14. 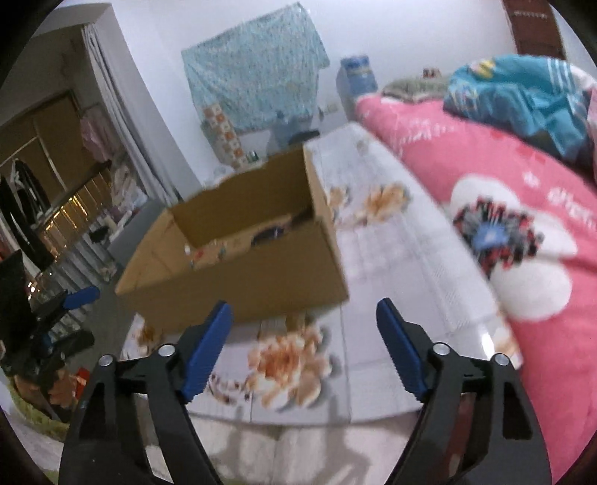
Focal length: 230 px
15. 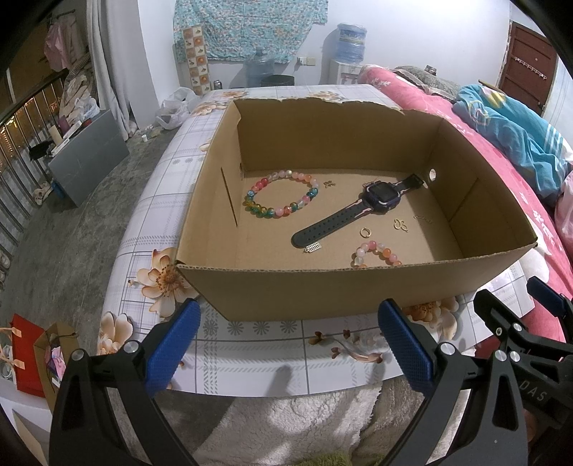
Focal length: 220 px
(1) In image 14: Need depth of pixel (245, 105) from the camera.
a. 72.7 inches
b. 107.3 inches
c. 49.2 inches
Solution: a
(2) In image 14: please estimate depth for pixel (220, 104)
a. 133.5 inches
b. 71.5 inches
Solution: b
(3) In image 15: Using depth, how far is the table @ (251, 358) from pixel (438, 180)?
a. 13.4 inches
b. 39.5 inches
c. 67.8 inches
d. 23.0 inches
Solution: a
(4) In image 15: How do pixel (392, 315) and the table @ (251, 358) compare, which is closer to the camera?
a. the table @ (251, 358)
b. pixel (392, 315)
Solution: b
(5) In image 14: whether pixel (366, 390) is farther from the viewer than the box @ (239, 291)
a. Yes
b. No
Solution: b
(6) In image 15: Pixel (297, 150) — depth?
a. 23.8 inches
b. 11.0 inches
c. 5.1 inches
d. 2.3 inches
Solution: b
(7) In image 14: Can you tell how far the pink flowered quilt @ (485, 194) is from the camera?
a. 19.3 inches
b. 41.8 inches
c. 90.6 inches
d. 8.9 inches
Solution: d
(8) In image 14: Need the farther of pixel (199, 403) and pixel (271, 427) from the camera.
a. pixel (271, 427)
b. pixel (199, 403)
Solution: b
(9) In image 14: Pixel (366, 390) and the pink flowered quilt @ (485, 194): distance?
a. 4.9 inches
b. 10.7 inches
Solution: b
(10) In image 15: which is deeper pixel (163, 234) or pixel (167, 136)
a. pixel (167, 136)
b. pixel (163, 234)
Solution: a
